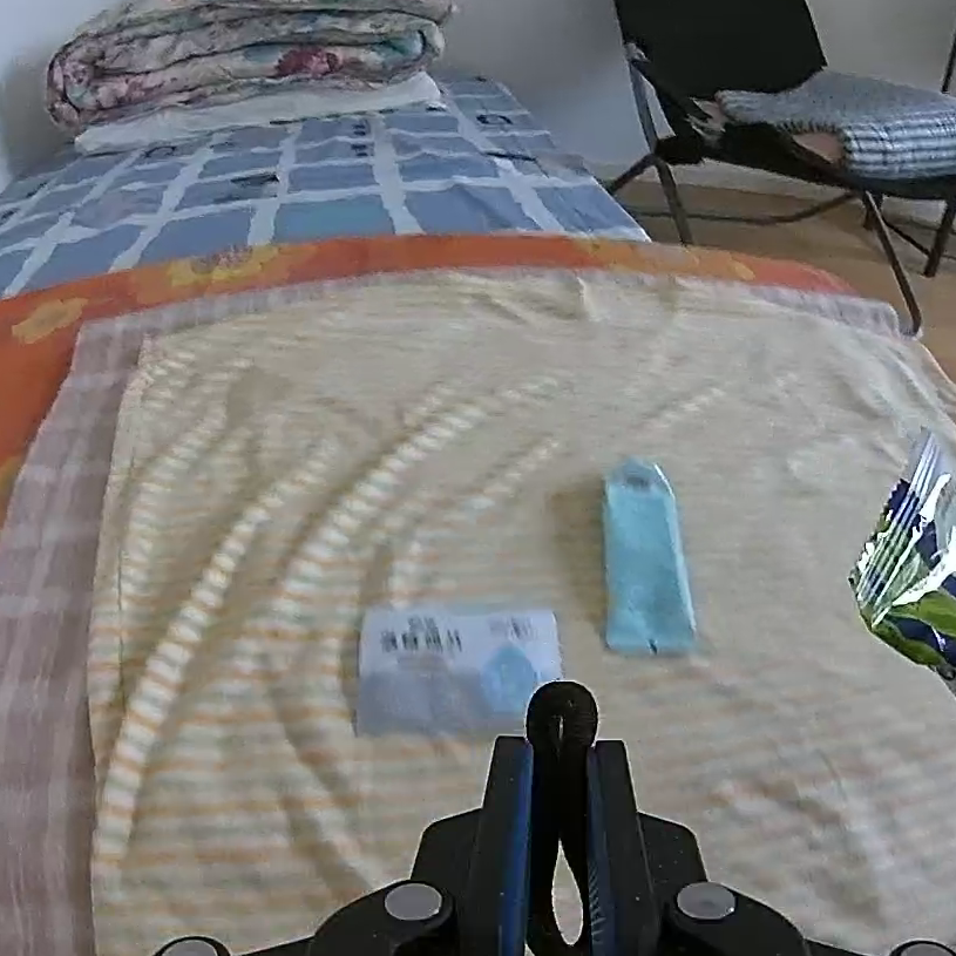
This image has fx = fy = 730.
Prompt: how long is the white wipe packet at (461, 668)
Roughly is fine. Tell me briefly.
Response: About 8 cm, I think.

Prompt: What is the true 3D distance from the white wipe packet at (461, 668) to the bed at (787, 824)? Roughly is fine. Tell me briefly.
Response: Around 13 cm.

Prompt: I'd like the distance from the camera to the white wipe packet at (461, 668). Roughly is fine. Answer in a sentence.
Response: I'd say 27 cm.

